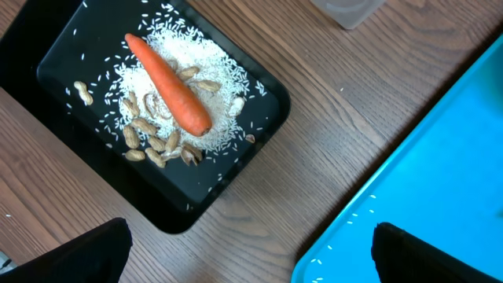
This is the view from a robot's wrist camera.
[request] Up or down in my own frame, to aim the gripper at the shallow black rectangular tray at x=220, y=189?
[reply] down
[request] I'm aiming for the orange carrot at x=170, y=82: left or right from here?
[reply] left
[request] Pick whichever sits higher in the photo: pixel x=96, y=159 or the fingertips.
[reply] pixel x=96, y=159
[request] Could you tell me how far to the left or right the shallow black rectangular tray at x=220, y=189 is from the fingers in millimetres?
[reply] 34 mm left
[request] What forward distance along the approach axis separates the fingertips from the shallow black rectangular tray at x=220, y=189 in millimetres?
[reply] 156 mm
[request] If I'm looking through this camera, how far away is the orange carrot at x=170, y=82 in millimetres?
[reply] 244 mm
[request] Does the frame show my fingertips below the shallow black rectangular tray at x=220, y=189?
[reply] yes
